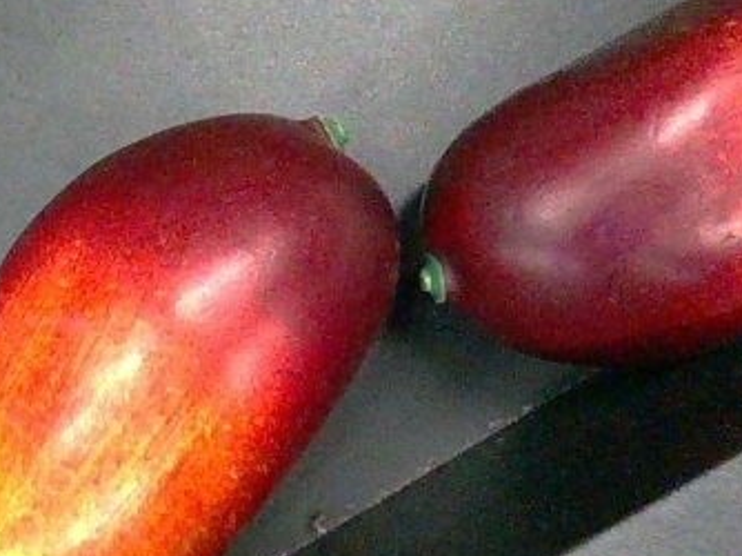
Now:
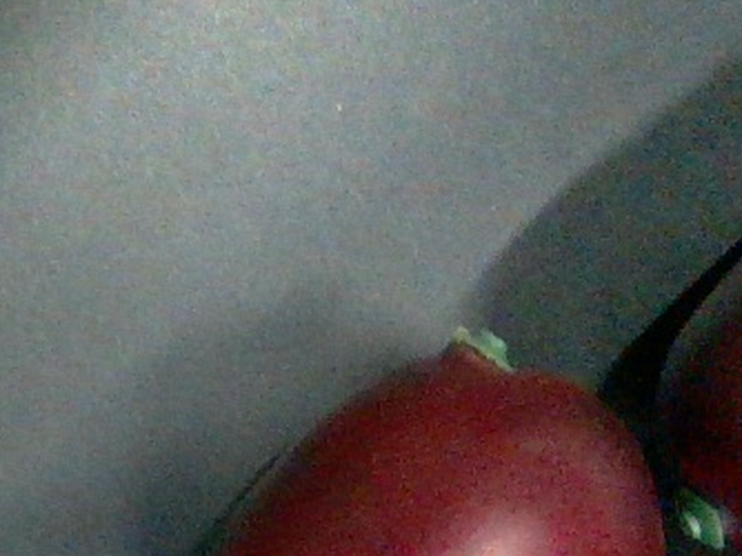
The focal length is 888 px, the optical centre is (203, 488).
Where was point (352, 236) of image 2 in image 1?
[221, 43]
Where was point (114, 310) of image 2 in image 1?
[32, 63]
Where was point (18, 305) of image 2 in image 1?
out of view
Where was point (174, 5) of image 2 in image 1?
out of view
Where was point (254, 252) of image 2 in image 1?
[144, 40]
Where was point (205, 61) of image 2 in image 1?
out of view
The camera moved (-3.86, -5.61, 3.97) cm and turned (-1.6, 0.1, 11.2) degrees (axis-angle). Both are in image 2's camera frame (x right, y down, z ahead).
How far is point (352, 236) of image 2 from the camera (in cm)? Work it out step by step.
Match in image 1: (221, 43)
Lens distortion: small
Corrected for the turn = (221, 43) rotated by (1.6, -0.1, -11.2) degrees = (129, 17)
Shift in x = 129 - 352 = -223 px
Pixels from centre = 129 - 203 = -74 px
Depth = (focal length · move right - pixels from centre · move ahead) / shift = (888 · (-3.86) - (-74) · 3.97) / (-223) = (-3427.68 - (-293.78)) / (-223) = -3133.9 / (-223) = 14.1 cm
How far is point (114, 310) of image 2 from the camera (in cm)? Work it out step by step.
Match in image 1: (32, 63)
Lens distortion: small
Corrected for the turn = (32, 63) rotated by (1.6, -0.1, -11.2) degrees = (-55, 74)
Shift in y = 74 - 310 = -236 px
Pixels from centre = 74 - 488 = -414 px
Depth = (focal length · move down - pixels from centre · move ahead) / shift = (888 · (-5.61) - (-414) · 3.97) / (-236) = (-4981.68 - (-1643.58)) / (-236) = -3338.1 / (-236) = 14.1 cm
